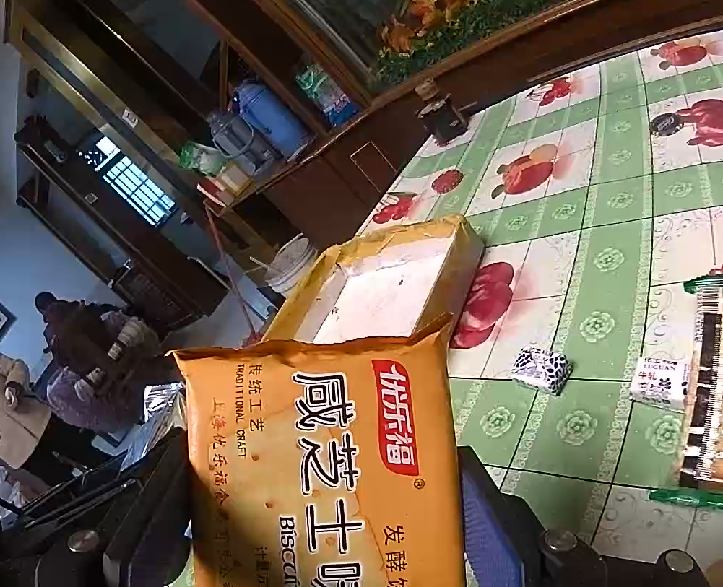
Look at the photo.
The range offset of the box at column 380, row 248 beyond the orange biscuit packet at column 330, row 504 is 36.0 cm.
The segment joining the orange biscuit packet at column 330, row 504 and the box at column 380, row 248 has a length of 37.3 cm.
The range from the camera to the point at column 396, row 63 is 135.7 cm.
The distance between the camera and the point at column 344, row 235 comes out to 184.3 cm.
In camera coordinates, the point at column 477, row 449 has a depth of 24.1 cm.
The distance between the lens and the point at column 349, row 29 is 135.6 cm.
